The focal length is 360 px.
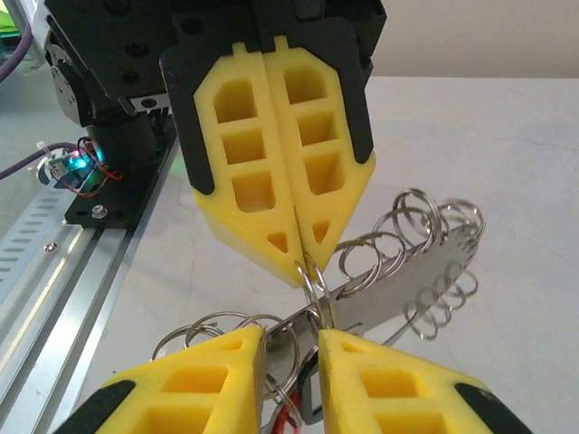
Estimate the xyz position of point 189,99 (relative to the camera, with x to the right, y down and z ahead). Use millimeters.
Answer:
(-24, -29, 88)

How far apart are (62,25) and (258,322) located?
21.8cm

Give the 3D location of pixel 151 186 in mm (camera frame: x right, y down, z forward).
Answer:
(-141, -31, 368)

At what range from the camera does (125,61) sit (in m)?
0.108

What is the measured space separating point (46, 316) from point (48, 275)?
0.137 ft

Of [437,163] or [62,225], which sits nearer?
[62,225]

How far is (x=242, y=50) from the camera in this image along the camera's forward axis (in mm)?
90

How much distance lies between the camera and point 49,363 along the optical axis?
0.802ft

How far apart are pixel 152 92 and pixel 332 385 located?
0.113m

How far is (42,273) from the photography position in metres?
0.297

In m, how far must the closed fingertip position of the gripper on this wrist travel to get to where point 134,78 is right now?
0.099

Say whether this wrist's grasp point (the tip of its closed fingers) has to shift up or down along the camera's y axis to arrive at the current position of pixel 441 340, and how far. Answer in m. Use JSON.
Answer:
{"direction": "down", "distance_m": 0.055}

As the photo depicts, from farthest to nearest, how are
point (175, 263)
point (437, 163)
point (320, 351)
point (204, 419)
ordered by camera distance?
point (437, 163) > point (175, 263) > point (320, 351) > point (204, 419)

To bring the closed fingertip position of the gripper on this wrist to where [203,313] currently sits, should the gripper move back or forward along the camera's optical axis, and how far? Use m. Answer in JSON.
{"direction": "forward", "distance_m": 0.177}

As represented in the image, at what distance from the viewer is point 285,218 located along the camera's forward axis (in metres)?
0.093

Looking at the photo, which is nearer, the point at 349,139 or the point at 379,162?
the point at 349,139

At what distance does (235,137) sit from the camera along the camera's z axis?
3.58 inches

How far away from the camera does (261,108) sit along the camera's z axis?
0.296ft

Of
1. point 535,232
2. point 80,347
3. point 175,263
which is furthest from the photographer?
point 535,232

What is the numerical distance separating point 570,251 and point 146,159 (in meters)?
0.418

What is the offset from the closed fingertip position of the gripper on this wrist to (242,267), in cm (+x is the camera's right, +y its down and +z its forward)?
(-4.0, 0.9, 20.8)

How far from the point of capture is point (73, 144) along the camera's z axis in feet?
1.396

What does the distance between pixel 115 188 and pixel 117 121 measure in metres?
0.067

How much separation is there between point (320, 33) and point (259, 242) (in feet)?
0.187

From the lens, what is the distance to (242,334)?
0.084 m

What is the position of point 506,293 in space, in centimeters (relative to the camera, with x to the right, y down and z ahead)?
(17.5, 6.1, 28.3)

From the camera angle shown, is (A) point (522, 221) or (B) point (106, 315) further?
(A) point (522, 221)
